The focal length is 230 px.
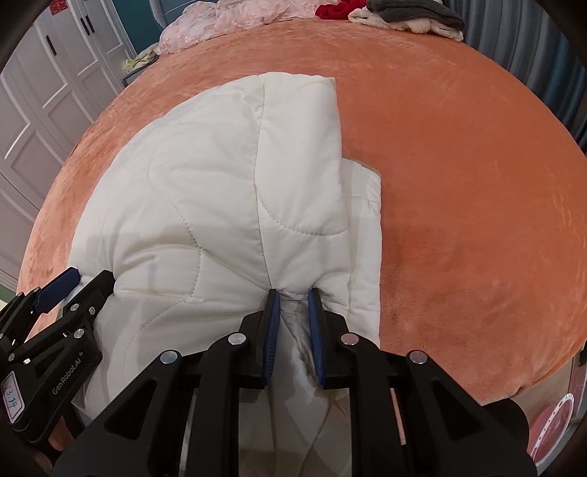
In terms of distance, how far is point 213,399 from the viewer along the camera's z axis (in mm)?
48

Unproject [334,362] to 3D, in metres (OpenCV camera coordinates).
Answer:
(0.014, 0.043, 0.069)

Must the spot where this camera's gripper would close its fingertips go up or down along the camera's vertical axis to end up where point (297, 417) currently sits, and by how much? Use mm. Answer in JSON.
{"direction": "down", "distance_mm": 55}

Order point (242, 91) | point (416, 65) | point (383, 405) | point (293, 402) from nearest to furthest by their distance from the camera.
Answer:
1. point (383, 405)
2. point (293, 402)
3. point (242, 91)
4. point (416, 65)

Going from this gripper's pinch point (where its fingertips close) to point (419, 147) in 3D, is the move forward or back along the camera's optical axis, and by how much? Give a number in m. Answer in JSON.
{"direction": "forward", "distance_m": 0.072}

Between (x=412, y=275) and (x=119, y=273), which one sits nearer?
(x=119, y=273)

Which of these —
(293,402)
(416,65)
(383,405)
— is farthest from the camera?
(416,65)

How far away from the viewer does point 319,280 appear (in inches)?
4.48

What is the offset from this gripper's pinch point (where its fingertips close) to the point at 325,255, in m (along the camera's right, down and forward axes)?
(0.015, -0.028, -0.018)

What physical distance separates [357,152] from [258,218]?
0.15 meters

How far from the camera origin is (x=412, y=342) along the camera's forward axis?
0.12 meters

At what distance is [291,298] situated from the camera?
4.58 inches

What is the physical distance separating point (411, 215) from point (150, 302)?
0.19 meters

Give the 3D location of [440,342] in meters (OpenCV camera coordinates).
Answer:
(0.100, 0.071, 0.117)

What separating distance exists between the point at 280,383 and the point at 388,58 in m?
0.57

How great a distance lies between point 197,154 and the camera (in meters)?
0.11

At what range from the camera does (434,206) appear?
0.17m

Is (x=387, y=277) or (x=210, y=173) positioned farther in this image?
(x=387, y=277)

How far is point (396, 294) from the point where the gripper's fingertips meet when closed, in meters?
0.07

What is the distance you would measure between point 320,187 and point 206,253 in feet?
0.21

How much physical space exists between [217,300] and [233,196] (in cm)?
5.1

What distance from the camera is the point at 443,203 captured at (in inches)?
6.52

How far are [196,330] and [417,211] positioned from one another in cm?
17.7

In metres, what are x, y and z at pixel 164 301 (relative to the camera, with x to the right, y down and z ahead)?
(-0.063, 0.031, 0.095)

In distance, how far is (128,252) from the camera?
0.10 m

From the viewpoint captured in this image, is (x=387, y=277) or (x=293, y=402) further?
(x=387, y=277)

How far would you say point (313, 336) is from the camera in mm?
86
